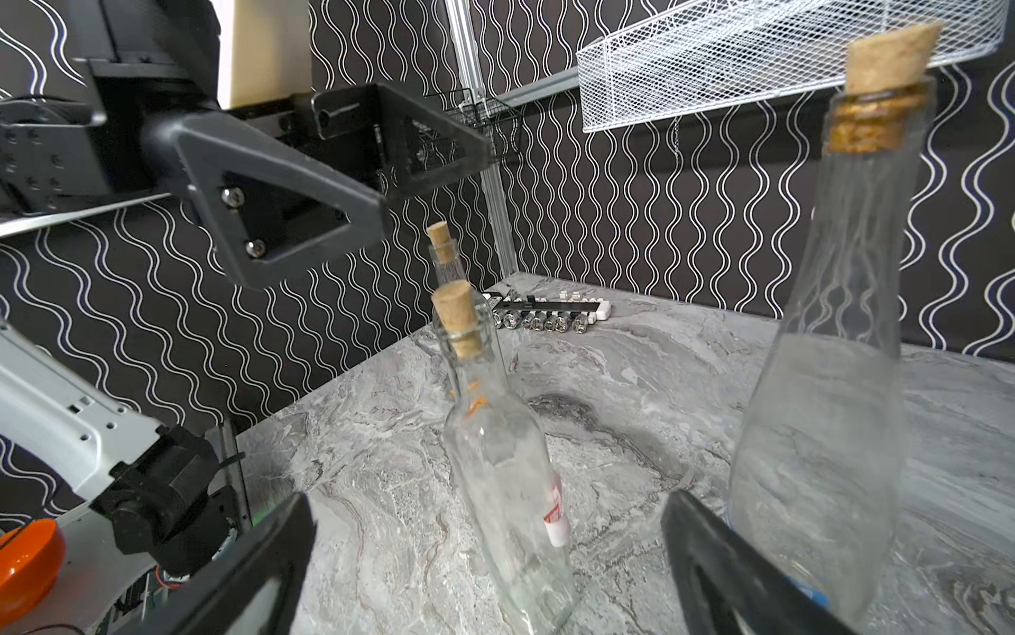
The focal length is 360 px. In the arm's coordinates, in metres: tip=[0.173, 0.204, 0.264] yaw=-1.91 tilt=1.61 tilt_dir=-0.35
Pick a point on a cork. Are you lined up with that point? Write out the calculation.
Cork: at (452, 298)
Where the gripper would land if lowered straight down: below the picture
Gap right in the picture ≈ -0.017 m
Gap up in the picture ≈ 0.100 m
Picture right, in the arm's axes = (cos(yaw), sin(yaw)) = (cos(-1.91), sin(-1.91)) = (-0.333, -0.943)
Picture up, in the arm's axes = (-sin(yaw), cos(yaw)) = (0.943, -0.333)
Move = gap right × picture right + gap up × picture up = -0.017 × (-0.333, -0.943) + 0.100 × (0.943, -0.333) = (0.100, -0.017) m
New position = tip + move = (0.173, 0.204) + (0.100, -0.017) = (0.273, 0.187) m
Length of the move = √(0.100² + (-0.017)²) = 0.101 m
Lined up (within 0.02 m)? 0.101 ≥ 0.02, so no
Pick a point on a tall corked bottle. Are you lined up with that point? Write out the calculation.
Tall corked bottle: at (822, 446)
Where the gripper would land if lowered straight down: below the picture
Gap right in the picture ≈ 0.148 m
Gap up in the picture ≈ 0.068 m
Picture right, in the arm's axes = (cos(yaw), sin(yaw)) = (cos(-1.91), sin(-1.91)) = (-0.333, -0.943)
Picture up, in the arm's axes = (-sin(yaw), cos(yaw)) = (0.943, -0.333)
Move = gap right × picture right + gap up × picture up = 0.148 × (-0.333, -0.943) + 0.068 × (0.943, -0.333) = (0.015, -0.162) m
New position = tip + move = (0.173, 0.204) + (0.015, -0.162) = (0.188, 0.042) m
Length of the move = √(0.015² + (-0.162)²) = 0.163 m
Lined up (within 0.02 m)? 0.163 ≥ 0.02, so no
